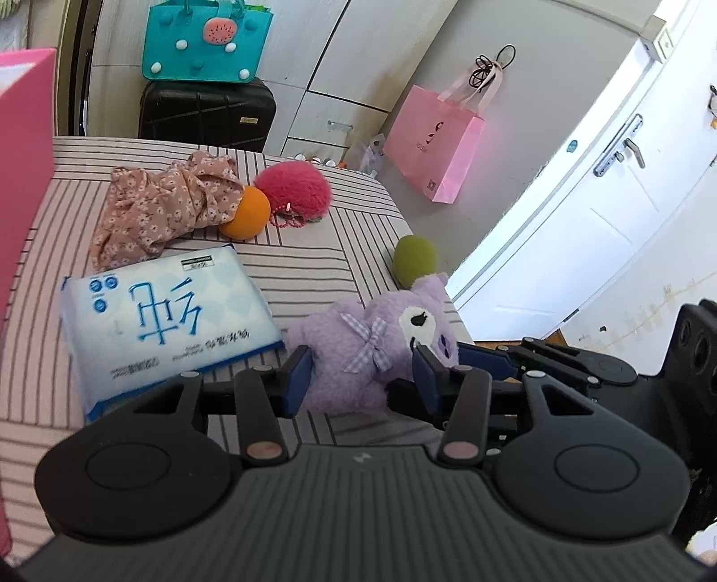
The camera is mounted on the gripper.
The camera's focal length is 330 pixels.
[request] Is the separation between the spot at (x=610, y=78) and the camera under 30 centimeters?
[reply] no
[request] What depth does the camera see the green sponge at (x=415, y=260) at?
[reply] 0.282 meters
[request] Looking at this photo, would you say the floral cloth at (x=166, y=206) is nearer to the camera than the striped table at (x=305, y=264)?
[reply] yes
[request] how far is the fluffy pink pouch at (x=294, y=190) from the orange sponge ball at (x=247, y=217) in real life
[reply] 0.057 meters
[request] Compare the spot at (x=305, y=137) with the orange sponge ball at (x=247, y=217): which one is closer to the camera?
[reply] the orange sponge ball at (x=247, y=217)
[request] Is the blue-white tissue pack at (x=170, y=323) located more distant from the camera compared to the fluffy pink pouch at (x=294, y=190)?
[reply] no
